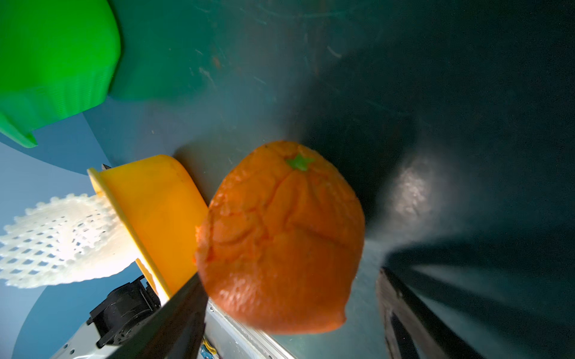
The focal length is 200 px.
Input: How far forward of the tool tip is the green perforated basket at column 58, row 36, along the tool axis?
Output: around 4.2 inches
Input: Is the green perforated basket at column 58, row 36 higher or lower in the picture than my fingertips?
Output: higher
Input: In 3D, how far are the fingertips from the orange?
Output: around 1.6 inches
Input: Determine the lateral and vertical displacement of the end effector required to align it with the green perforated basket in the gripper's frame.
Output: 6.6 inches left / 4.0 inches up
